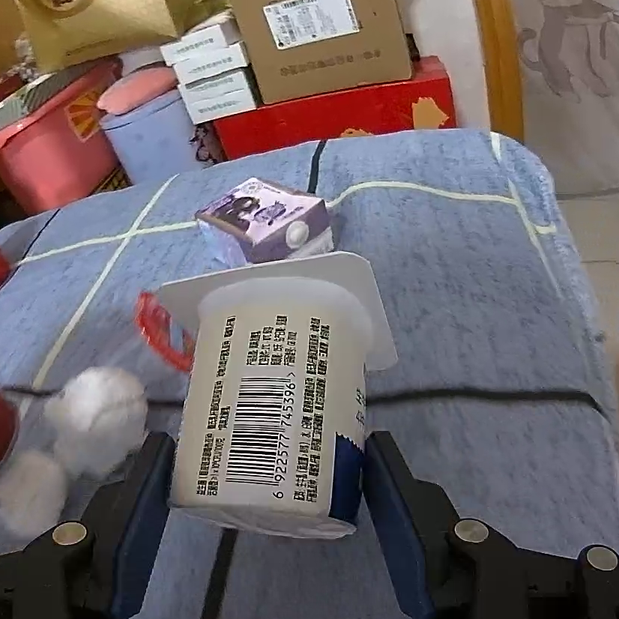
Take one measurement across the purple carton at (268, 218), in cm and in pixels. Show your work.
Physical size ≈ 6.5 cm
Edge pixels: (214, 227), (326, 209)
Size in pixels = √((326 - 214)² + (227 - 209)²) = 113 px
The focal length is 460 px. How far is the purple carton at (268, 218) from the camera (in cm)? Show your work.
Distance = focal length · physical size / size in pixels = 460 · 6.5 / 113 = 26.5 cm
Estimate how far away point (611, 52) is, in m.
0.71
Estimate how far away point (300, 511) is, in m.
0.09
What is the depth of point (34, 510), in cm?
17.2
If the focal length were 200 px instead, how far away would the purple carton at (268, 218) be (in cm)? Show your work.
Distance = focal length · physical size / size in pixels = 200 · 6.5 / 113 = 11.5 cm
